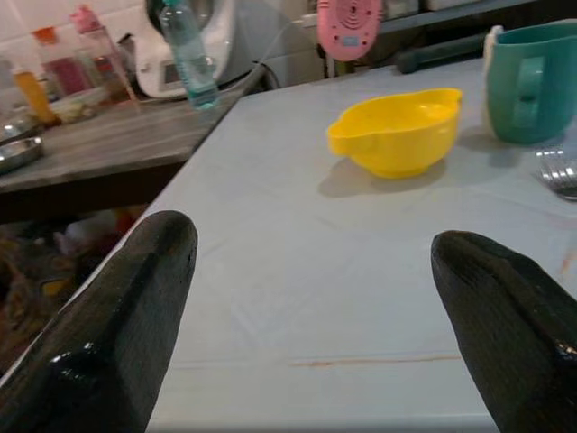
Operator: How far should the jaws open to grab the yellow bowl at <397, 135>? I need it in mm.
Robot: 107mm.
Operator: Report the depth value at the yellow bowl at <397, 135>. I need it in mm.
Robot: 290mm.
